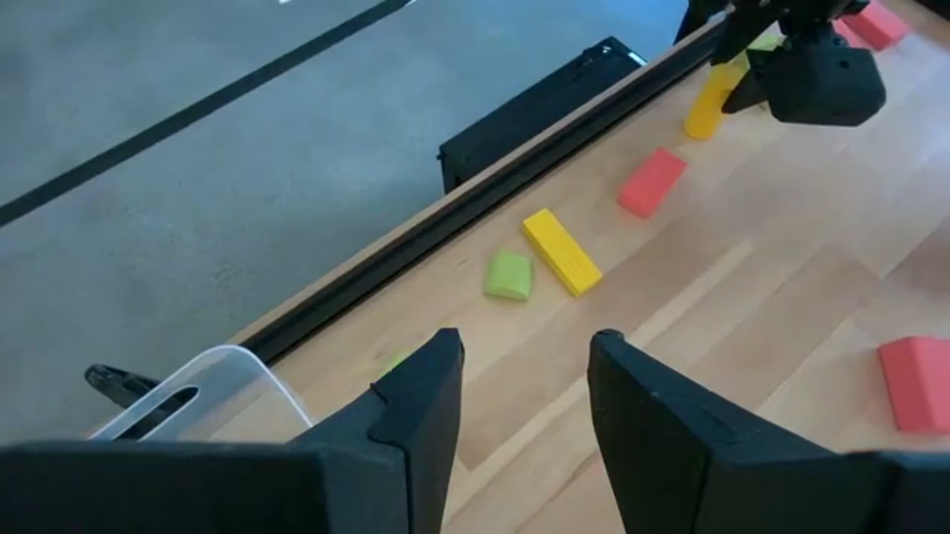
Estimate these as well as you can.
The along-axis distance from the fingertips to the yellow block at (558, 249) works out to twenty-six centimetres.
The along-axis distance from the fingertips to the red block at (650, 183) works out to thirty centimetres.
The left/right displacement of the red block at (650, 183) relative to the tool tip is thirteen centimetres to the right.
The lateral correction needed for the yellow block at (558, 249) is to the right.
